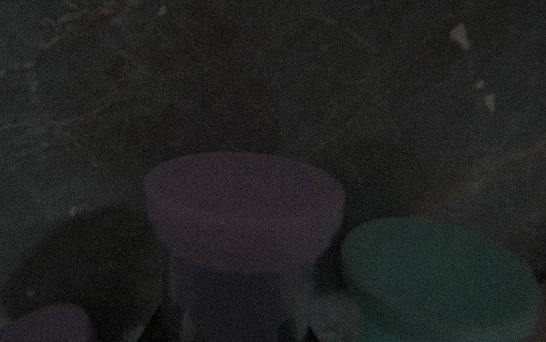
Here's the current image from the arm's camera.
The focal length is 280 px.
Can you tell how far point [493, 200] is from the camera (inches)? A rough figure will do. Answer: 5
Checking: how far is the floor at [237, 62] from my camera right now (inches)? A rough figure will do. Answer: 3
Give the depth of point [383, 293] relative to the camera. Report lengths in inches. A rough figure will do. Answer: 3
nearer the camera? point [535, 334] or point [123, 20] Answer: point [123, 20]
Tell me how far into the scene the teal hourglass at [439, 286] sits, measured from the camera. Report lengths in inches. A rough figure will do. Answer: 3
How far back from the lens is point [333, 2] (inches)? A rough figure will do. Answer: 3
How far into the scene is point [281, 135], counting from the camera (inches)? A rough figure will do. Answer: 3
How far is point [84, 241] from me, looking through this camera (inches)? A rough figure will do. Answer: 3
